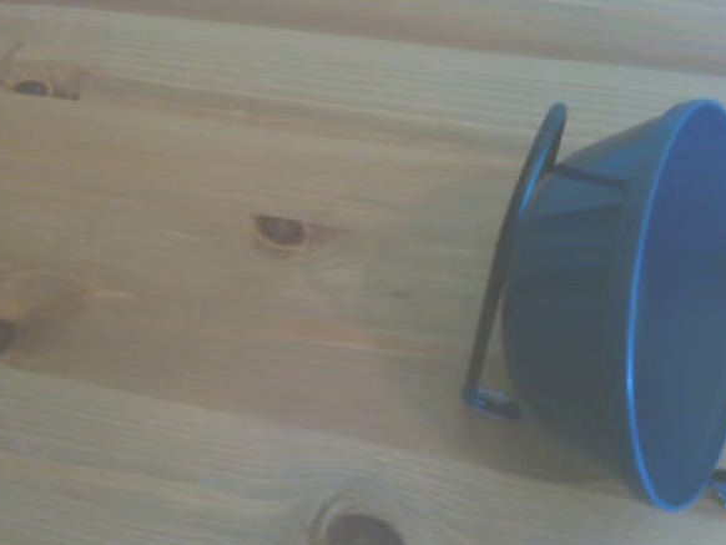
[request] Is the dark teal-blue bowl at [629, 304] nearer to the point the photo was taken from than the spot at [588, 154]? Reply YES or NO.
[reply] YES
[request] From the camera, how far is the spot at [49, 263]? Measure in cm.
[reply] About 35.1 cm
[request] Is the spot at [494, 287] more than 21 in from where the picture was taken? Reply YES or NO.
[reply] NO
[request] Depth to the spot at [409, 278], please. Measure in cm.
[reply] About 33.3 cm
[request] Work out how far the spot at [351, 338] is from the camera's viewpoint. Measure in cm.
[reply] About 32.4 cm
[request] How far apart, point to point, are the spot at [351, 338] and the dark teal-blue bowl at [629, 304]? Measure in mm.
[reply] About 149 mm
